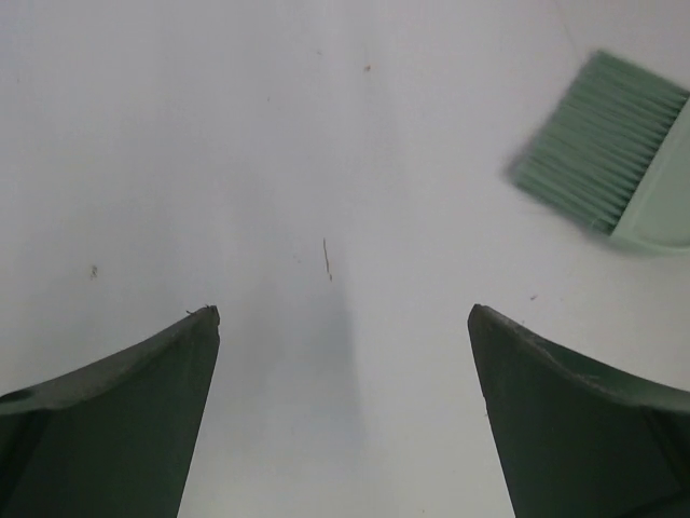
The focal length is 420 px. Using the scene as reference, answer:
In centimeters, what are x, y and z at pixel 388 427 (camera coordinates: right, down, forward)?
(2.3, 9.2, 23.0)

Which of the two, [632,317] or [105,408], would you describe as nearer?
[105,408]

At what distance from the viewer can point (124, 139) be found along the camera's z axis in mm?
275

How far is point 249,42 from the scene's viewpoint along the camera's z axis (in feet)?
0.959

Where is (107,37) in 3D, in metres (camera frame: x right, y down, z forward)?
(-0.165, -0.153, 0.294)

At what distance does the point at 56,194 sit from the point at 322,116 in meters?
0.175

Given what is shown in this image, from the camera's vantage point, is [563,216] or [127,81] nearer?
[563,216]

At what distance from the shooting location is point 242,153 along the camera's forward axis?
0.271 metres

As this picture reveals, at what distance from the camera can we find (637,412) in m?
0.065

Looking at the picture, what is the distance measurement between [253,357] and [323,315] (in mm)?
46

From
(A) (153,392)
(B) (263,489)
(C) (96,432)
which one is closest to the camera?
(C) (96,432)

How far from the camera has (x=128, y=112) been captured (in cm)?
28.0

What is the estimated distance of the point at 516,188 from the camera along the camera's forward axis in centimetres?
26.3

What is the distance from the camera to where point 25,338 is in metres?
0.244

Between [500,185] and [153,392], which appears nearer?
[153,392]

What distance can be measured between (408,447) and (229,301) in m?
0.129

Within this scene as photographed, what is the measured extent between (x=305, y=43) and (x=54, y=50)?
172 mm

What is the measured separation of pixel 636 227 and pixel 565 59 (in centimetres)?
12.3

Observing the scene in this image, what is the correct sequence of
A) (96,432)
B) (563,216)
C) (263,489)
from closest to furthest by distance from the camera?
(96,432), (263,489), (563,216)

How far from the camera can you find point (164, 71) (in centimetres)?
28.7

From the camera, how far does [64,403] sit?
0.071 meters

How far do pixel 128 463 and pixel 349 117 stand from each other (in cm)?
23.8

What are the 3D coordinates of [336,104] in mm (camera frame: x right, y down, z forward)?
(-6, -102, 279)
